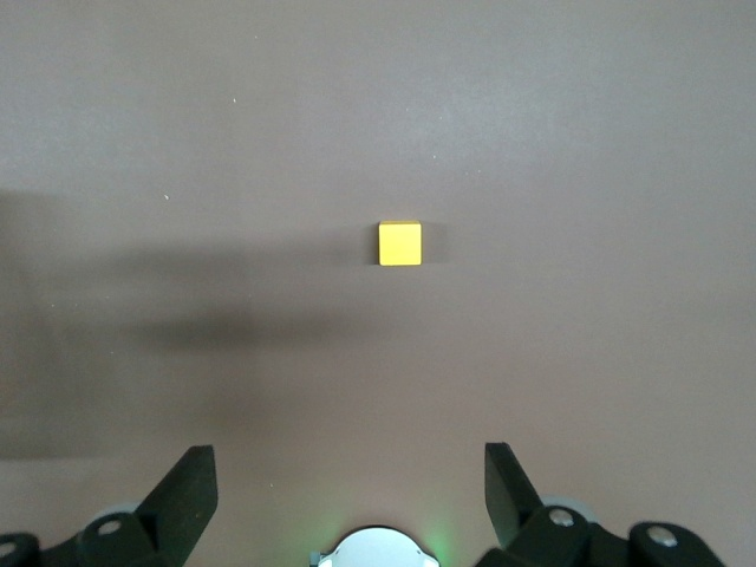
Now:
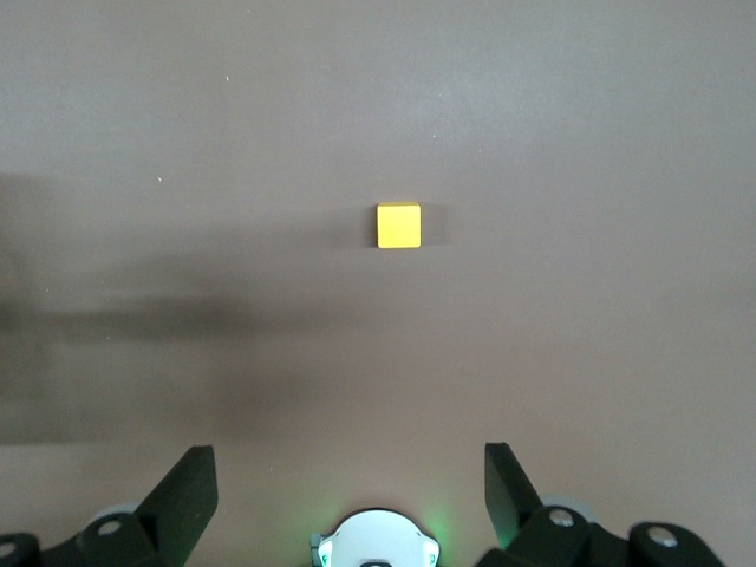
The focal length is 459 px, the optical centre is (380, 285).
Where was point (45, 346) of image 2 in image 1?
[48, 361]
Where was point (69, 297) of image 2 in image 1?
[73, 311]
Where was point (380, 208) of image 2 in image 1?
[382, 226]
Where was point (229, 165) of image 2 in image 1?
[235, 184]
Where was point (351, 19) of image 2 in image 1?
[355, 45]
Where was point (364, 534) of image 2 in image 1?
[364, 552]
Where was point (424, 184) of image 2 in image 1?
[425, 203]
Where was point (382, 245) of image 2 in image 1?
[383, 262]
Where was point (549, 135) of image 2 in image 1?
[547, 156]
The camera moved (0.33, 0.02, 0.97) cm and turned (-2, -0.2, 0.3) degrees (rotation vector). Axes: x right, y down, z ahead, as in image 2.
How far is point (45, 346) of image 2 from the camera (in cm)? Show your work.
Match in image 1: (48, 361)
Lens distortion: small
Without the rotation = (48, 361) rotated by (2, 0.2, -0.3) degrees = (53, 346)
Disparity in x = 53 - 45 = 8 px, too small to triangulate
Depth by eye ~ 64.1 cm
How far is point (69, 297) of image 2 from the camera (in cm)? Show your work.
Match in image 1: (73, 311)
Lens distortion: small
Without the rotation = (73, 311) rotated by (2, 0.2, -0.3) degrees = (76, 297)
Disparity in x = 76 - 69 = 7 px, too small to triangulate
Depth by eye ~ 61.9 cm
